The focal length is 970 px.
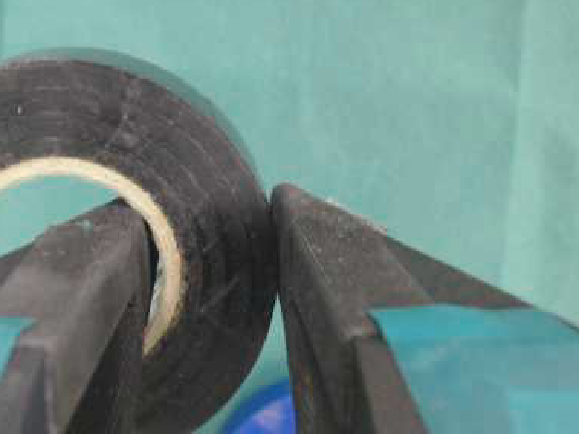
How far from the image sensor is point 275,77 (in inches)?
11.93

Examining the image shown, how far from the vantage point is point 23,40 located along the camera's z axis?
293 mm

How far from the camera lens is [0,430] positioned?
0.239 feet

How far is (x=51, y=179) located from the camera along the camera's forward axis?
11.89 inches

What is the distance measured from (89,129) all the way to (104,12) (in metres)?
0.17

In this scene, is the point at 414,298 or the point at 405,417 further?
the point at 414,298

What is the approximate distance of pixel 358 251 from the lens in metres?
0.12

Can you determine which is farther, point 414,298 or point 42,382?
point 414,298

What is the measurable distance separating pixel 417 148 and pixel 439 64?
27 millimetres

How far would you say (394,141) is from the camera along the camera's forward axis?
1.015 feet

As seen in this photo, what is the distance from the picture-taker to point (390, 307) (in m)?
0.10

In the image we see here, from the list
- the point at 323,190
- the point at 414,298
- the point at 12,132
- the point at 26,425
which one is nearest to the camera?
the point at 26,425

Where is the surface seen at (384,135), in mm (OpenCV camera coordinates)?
(30, -26, 309)

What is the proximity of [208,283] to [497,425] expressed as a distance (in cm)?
7.7

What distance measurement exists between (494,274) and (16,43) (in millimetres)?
168

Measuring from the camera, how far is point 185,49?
0.30 meters

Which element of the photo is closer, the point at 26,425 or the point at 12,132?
the point at 26,425

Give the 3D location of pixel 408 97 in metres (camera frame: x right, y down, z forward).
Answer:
(0.037, -0.038, 0.308)

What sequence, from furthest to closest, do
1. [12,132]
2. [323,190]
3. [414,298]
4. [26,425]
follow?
[323,190] → [12,132] → [414,298] → [26,425]

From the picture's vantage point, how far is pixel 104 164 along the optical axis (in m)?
0.14

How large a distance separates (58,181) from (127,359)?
0.597 ft

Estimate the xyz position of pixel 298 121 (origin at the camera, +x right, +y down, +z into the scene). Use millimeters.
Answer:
(3, -30, 305)

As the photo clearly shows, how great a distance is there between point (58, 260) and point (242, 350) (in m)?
0.05
